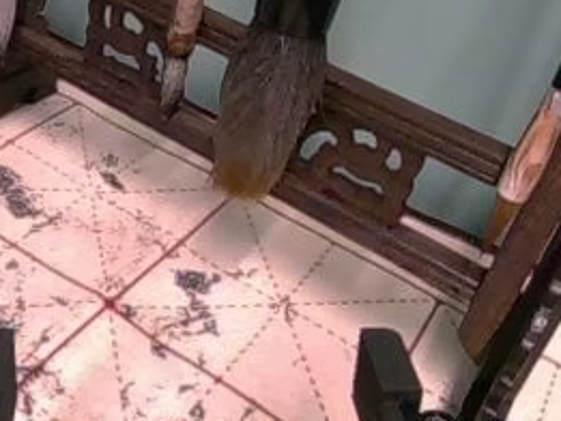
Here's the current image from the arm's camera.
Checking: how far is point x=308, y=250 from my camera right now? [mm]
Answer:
371 millimetres or so.
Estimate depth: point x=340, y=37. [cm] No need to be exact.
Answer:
I'd estimate 40 centimetres.
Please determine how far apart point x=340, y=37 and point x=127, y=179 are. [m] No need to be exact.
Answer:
Somewhere around 0.12 metres.
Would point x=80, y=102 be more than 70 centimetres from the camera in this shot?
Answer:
no
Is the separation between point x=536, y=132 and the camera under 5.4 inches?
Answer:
no
